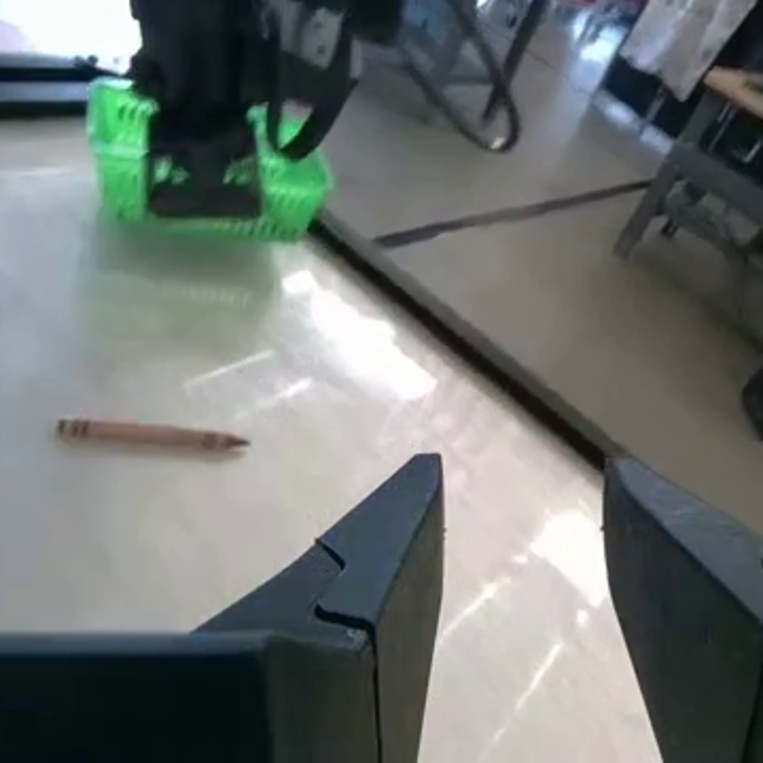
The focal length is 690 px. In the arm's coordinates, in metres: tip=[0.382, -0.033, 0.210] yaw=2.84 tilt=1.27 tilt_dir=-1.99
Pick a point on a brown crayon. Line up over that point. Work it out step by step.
Brown crayon: at (75, 427)
Going straight down, the gripper lands: below the image
Gap right in the image ≈ -0.146 m
Gap up in the image ≈ 0.176 m
Image right, in the arm's axes = (cos(yaw), sin(yaw)) = (cos(2.84), sin(2.84)) = (-0.955, 0.297)
Image up, in the arm's axes = (-sin(yaw), cos(yaw)) = (-0.297, -0.955)
Move = gap right · image right + gap up · image up = -0.146 · (-0.955, 0.297) + 0.176 · (-0.297, -0.955) = (0.087, -0.211) m
New position = tip + move = (0.382, -0.033) + (0.087, -0.211) = (0.469, -0.244) m
Distance to move = √(0.087² + (-0.211)²) = 0.228 m
Lined up to begin with (within 0.02 m)? 0.228 ≥ 0.02, so no
